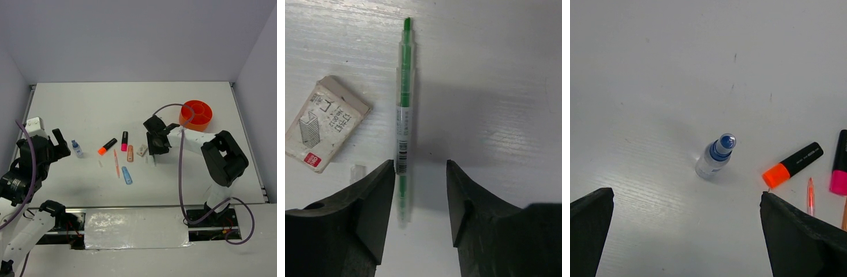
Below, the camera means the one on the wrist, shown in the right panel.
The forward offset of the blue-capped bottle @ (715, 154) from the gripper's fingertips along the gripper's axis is 11.4 centimeters.
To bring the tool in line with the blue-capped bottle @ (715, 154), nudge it right.
